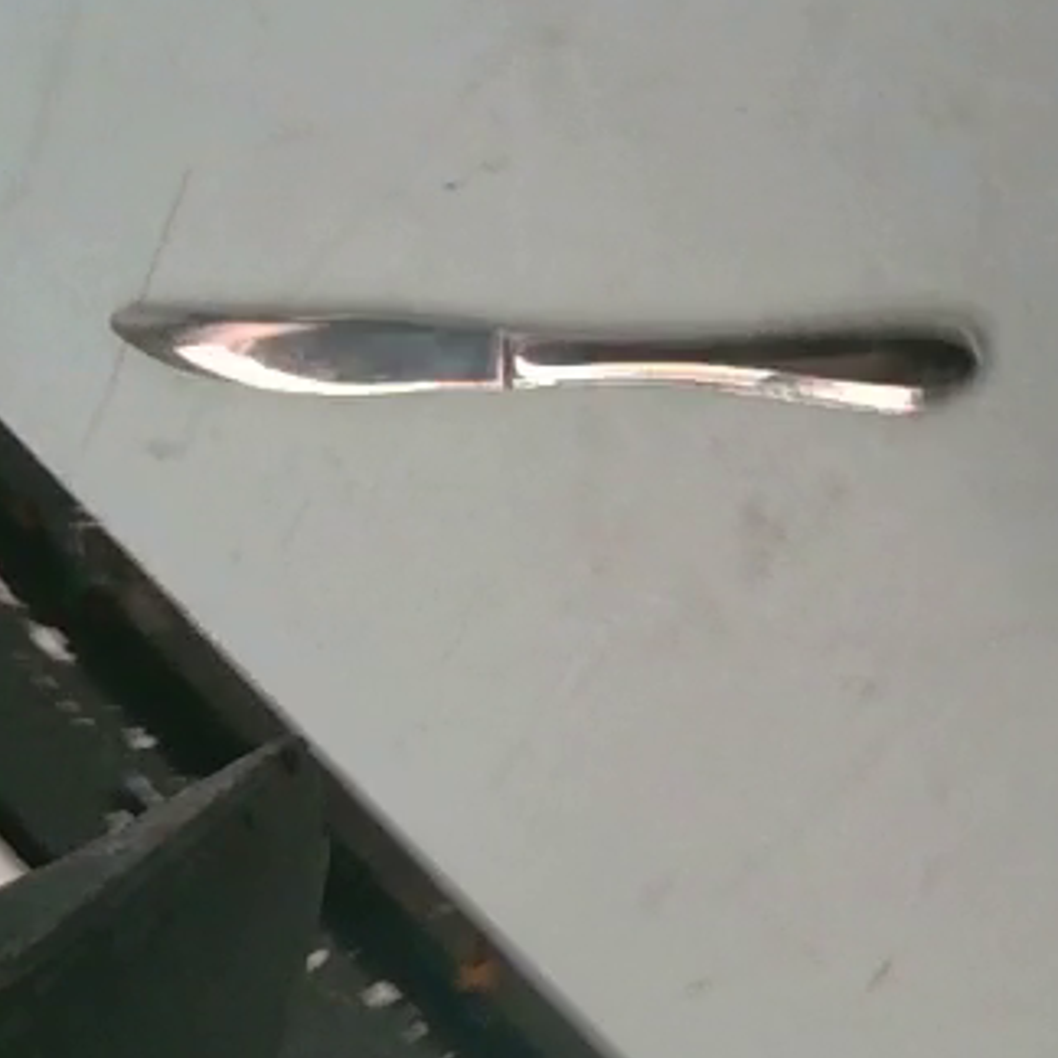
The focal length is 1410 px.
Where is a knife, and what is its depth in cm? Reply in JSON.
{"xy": [880, 367], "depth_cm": 28.6}
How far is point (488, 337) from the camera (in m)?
0.30
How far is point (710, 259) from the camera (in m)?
0.29
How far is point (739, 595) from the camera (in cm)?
29.7
